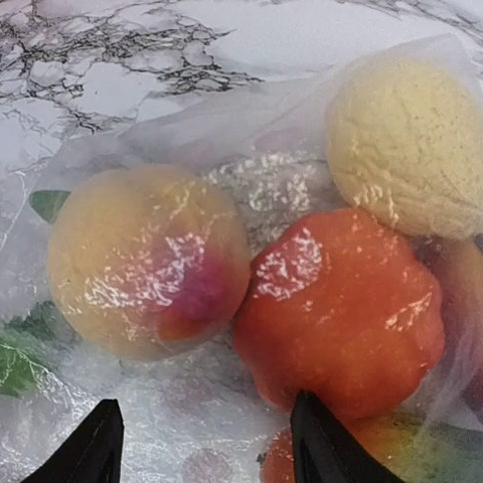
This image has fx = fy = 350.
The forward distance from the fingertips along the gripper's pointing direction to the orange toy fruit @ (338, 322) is 1.7 cm.
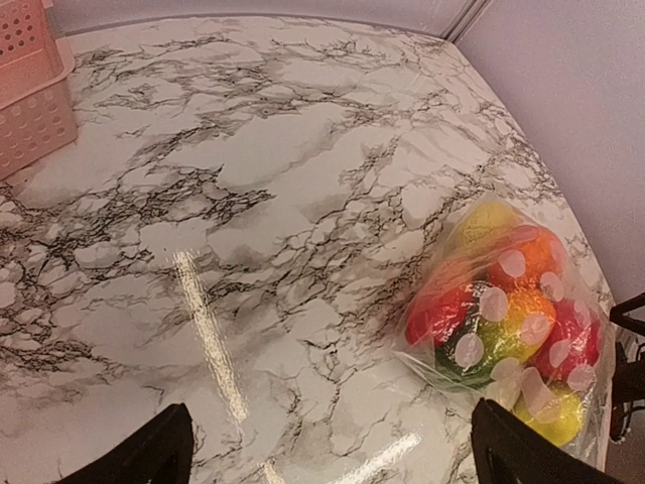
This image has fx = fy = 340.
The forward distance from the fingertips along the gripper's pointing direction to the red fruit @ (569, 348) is 12.0 cm.
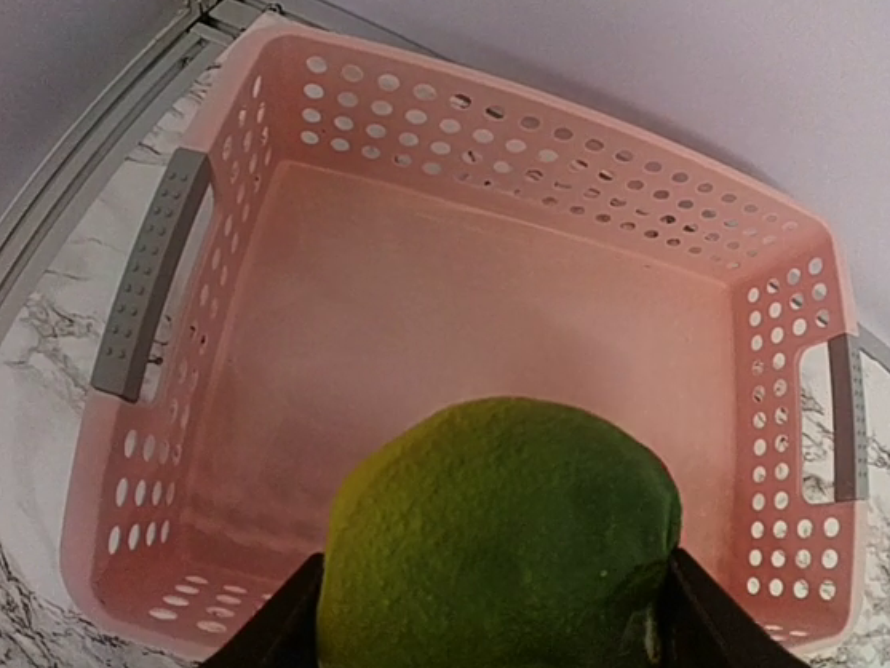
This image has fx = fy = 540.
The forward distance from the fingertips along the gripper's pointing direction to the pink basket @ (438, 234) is 18.7 cm.
